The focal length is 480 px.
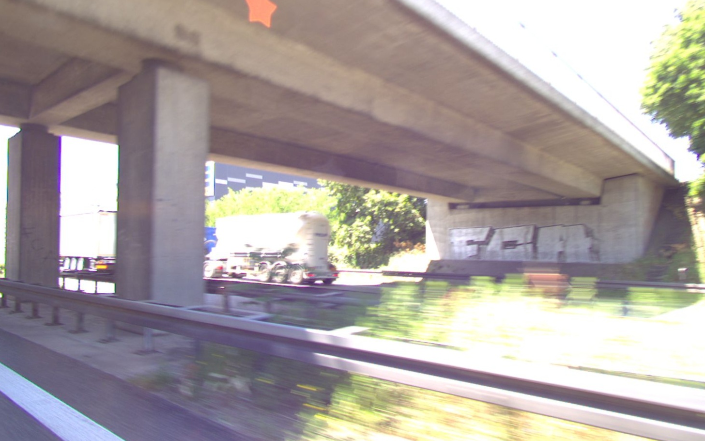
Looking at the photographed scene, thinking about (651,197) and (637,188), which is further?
(651,197)

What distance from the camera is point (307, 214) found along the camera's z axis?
24.1 meters

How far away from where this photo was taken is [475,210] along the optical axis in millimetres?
31712

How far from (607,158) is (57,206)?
21.7m

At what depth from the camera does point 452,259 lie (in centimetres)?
3269

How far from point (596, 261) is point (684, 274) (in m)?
8.27

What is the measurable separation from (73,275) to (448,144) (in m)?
12.1

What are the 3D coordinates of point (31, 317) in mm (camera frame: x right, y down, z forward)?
(-6910, 2038, 10515)

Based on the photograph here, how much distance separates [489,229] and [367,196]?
34.0 feet

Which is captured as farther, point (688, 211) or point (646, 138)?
point (688, 211)

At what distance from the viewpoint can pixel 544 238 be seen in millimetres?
28462

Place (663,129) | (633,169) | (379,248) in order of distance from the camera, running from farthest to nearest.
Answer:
(379,248) > (663,129) > (633,169)

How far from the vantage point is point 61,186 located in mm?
14336

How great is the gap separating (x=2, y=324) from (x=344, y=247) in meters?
15.3

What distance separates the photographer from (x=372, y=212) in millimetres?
37297

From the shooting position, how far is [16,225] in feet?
44.7

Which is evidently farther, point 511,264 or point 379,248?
point 379,248

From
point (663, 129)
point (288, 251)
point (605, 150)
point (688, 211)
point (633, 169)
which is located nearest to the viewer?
point (288, 251)

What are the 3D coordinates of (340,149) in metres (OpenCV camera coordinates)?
(-0.49, -2.92, 20.87)

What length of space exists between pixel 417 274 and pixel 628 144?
11.8 m

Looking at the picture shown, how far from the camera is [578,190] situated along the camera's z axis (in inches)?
960

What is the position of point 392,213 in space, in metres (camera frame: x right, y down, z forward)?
(3.08, -0.49, 36.88)

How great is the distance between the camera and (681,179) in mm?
30329
